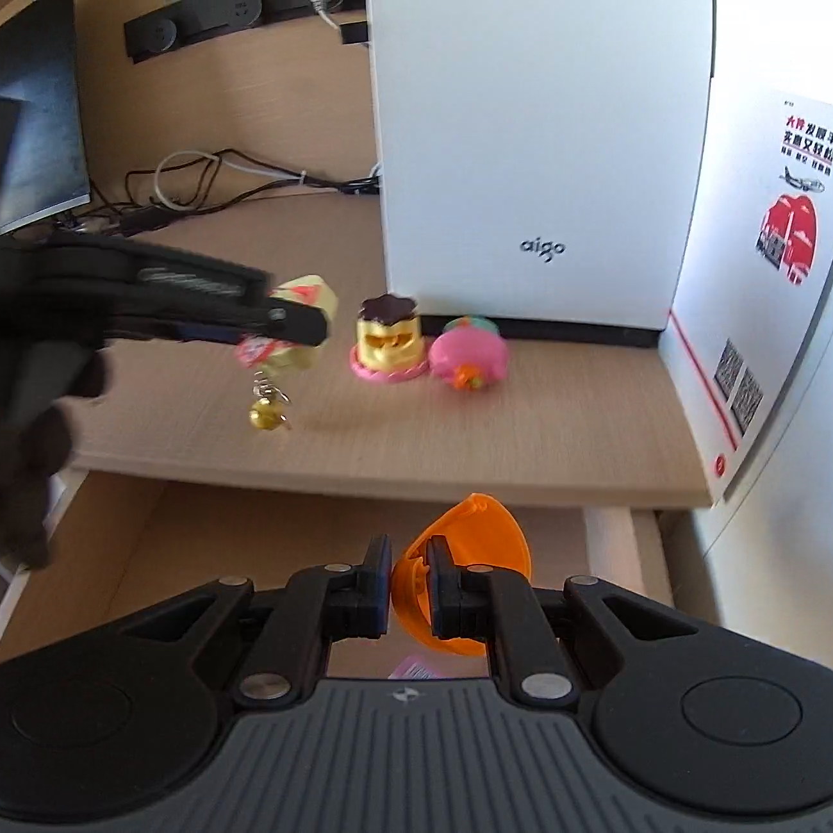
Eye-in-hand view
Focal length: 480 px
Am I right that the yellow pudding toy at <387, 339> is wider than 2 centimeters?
yes
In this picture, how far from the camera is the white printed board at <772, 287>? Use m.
about 0.179 meters
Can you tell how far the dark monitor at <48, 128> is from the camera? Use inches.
about 20.0 inches
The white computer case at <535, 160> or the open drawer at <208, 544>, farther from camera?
the open drawer
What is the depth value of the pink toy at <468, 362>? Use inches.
about 12.1 inches
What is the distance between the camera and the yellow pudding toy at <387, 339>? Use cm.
about 33.1 centimeters
